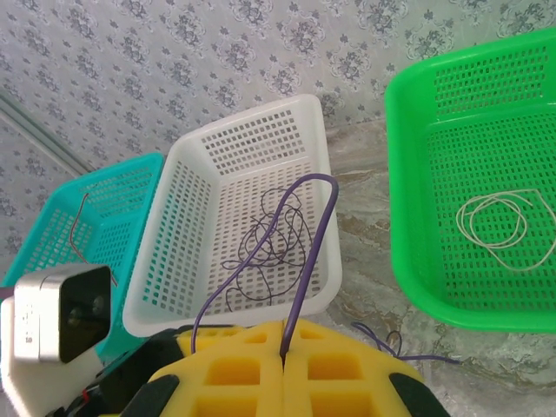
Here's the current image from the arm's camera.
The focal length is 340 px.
point (x=372, y=162) distance from point (x=357, y=215) (inches)	4.0
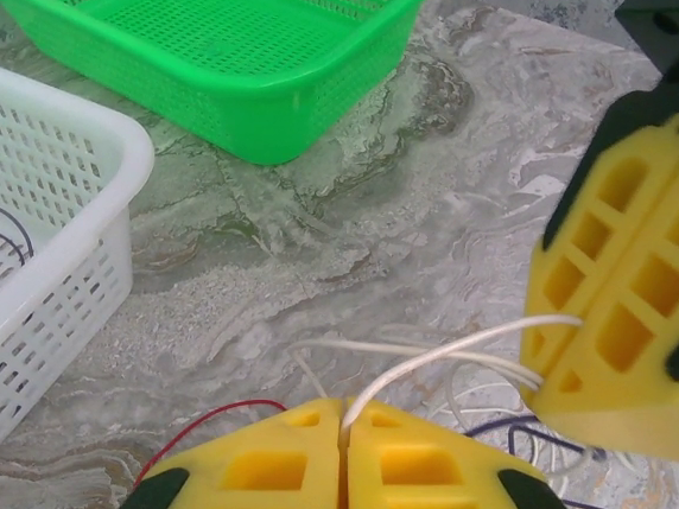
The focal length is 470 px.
point (x=410, y=20) distance from point (x=245, y=258) (inches)	8.9
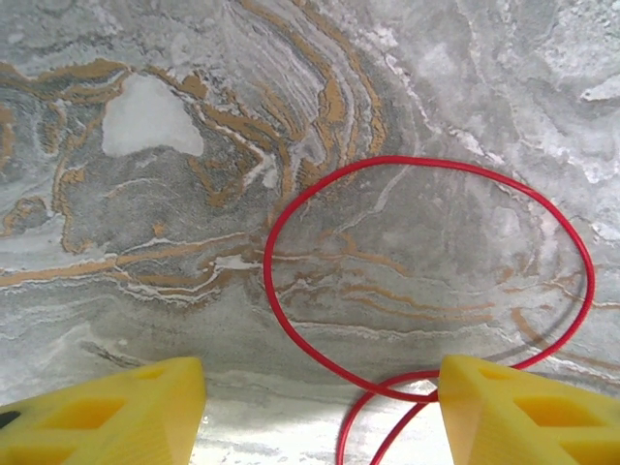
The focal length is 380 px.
point (x=499, y=114) distance from point (x=545, y=258) (inches)	1.6
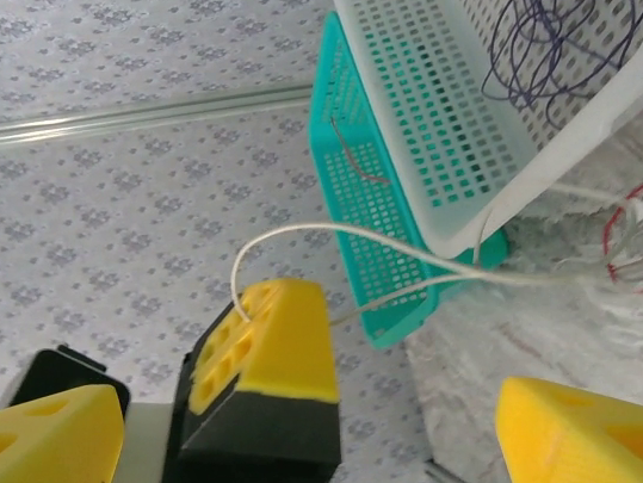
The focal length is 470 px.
point (x=69, y=11) distance from point (x=580, y=259) (inches)	25.9
